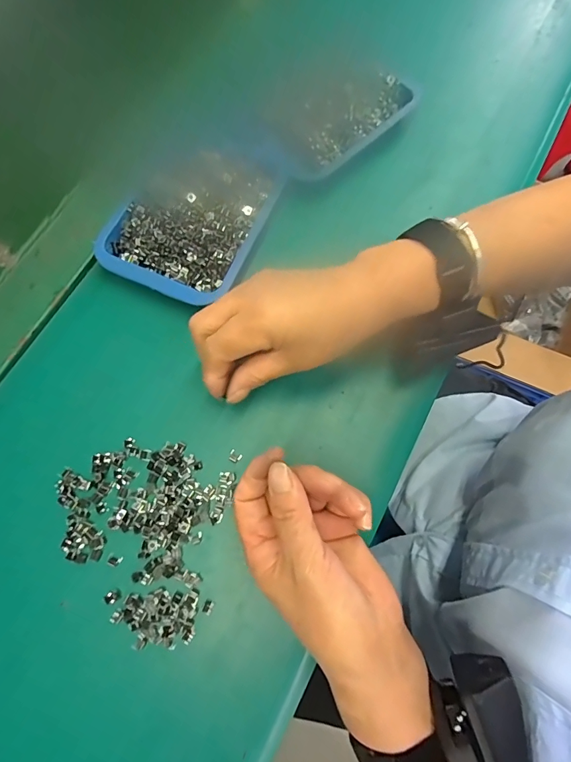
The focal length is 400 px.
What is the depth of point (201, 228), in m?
0.324
